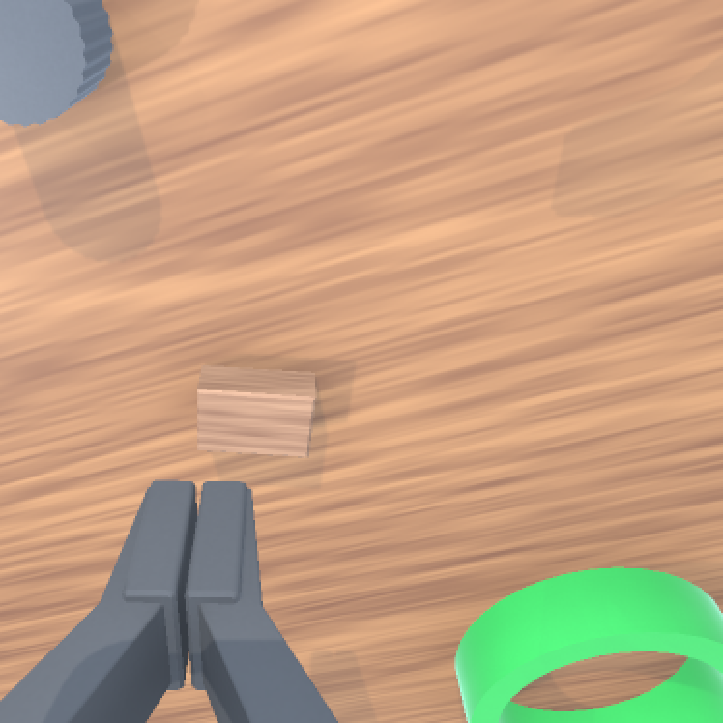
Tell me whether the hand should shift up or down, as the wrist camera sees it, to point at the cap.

Up

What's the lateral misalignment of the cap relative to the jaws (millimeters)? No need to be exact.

33 millimetres left

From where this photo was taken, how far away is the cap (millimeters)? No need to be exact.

112 millimetres

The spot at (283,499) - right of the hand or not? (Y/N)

Y

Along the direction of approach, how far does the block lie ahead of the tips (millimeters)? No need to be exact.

68 millimetres

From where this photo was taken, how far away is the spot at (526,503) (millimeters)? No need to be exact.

198 millimetres

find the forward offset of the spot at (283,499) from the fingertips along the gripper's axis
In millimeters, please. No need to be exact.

83 millimetres

